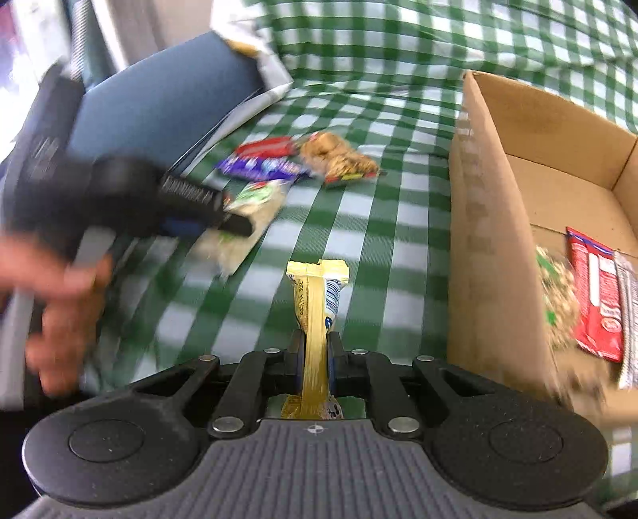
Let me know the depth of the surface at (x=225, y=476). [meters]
0.04 m or so.
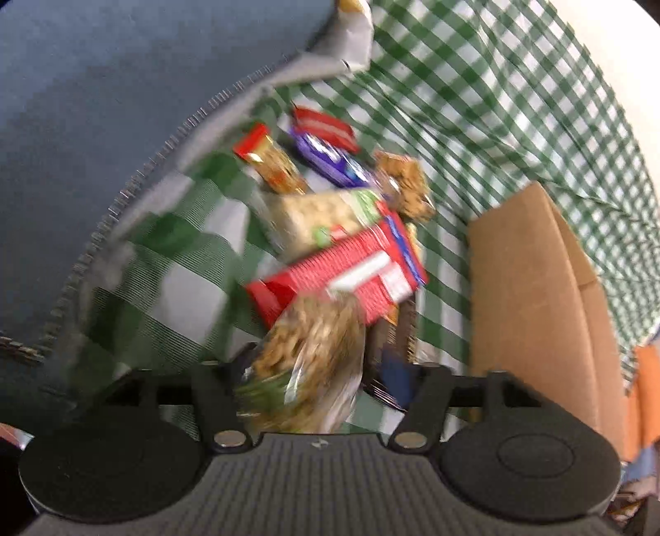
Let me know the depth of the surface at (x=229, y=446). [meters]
0.06 m or so.
